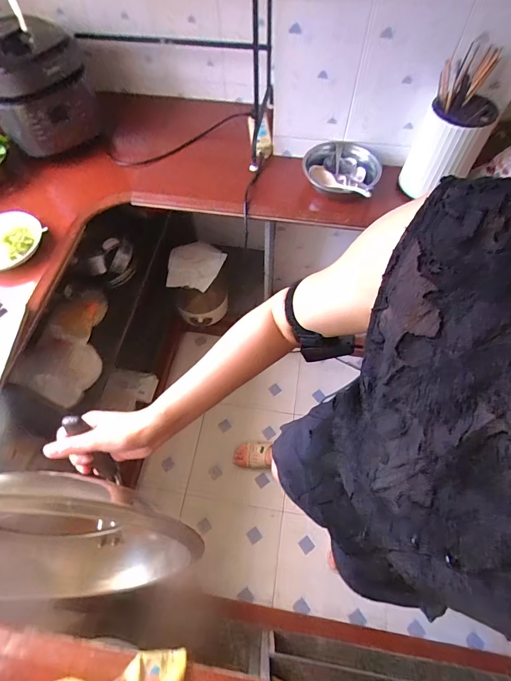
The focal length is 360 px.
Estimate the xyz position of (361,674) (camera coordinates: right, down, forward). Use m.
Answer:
(0.245, 0.775, 0.831)

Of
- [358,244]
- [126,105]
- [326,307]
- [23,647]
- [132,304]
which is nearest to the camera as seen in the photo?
[358,244]

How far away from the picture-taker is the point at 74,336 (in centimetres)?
109.3

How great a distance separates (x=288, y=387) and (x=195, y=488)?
53.5 cm

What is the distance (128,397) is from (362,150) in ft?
3.629

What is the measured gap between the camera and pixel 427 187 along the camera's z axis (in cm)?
90.2

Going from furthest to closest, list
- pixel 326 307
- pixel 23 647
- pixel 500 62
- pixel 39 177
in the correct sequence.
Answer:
pixel 39 177
pixel 500 62
pixel 23 647
pixel 326 307

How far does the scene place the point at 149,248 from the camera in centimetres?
150.4

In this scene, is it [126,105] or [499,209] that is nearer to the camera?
[499,209]

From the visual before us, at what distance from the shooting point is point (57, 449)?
1.332 feet

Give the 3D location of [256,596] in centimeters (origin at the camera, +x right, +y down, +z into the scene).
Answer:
(0.3, 84.1, 117.6)

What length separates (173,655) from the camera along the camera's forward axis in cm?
53.0

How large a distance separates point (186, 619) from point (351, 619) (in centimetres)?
51.4

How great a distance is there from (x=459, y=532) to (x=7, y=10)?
1.584m

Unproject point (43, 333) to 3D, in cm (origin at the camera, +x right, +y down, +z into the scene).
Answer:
(-63.8, -2.0, 108.0)

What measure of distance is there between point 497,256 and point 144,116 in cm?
138.5

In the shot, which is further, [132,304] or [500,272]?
[132,304]

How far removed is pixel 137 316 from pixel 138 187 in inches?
23.66

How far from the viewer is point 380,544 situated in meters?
0.376

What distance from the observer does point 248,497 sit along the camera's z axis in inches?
52.82

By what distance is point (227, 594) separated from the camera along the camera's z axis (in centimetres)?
116.4

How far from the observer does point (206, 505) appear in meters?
1.312
